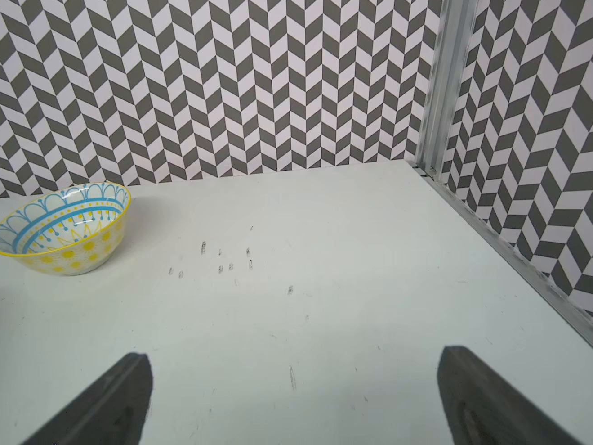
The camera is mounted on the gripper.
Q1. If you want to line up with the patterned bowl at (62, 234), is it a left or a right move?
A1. Left.

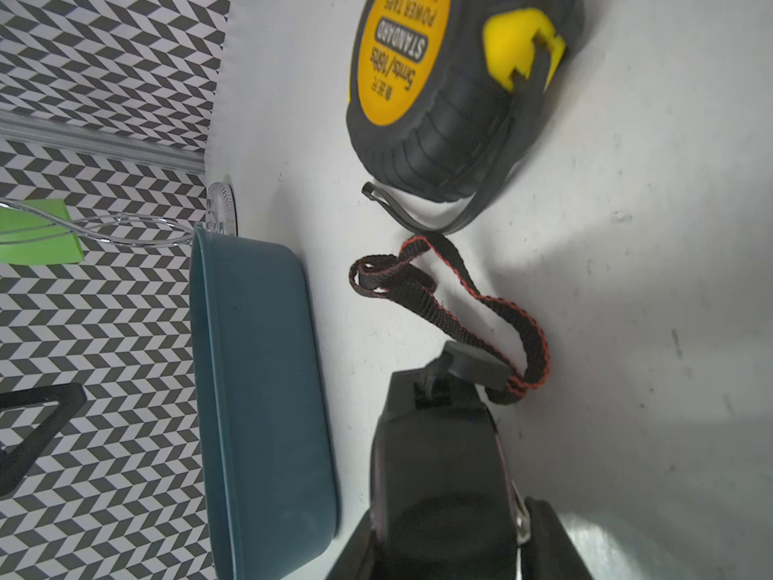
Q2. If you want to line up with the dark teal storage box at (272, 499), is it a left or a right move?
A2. Left.

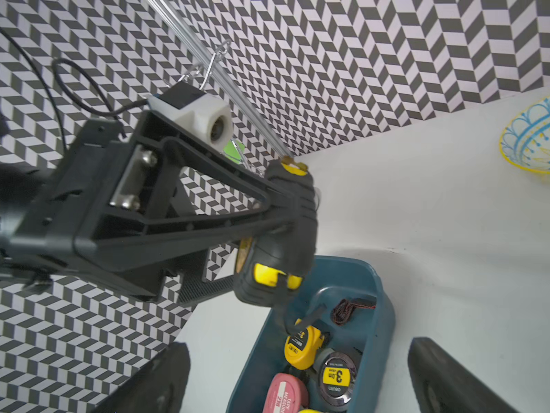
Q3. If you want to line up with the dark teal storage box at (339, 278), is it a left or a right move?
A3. Right.

